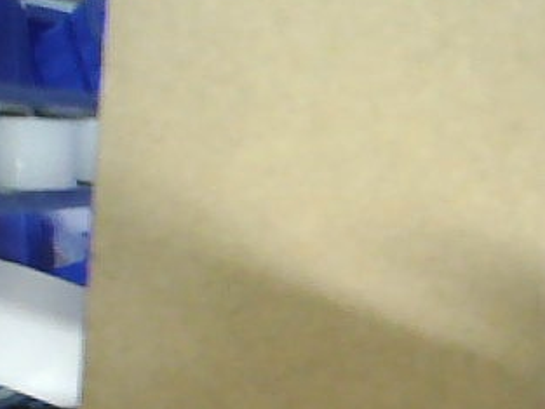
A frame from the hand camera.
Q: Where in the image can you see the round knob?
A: The camera can't see the round knob from here.
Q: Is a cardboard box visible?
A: Yep.
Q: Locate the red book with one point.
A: I don't see a red book.
